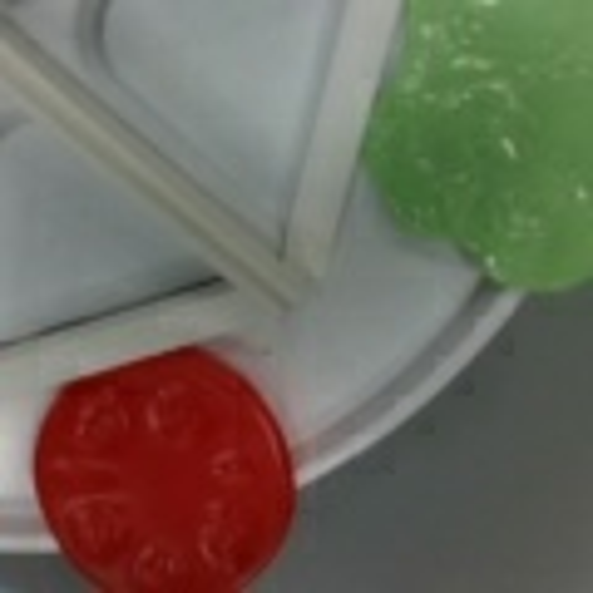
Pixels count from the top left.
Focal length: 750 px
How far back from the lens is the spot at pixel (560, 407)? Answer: Approximately 23.6cm
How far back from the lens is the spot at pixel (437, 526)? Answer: Approximately 26.5cm
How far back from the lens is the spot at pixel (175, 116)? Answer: Approximately 16.2cm
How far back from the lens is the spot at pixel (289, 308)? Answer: Approximately 16.3cm
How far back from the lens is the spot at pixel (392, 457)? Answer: Approximately 25.4cm
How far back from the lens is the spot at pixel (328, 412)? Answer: Approximately 19.6cm
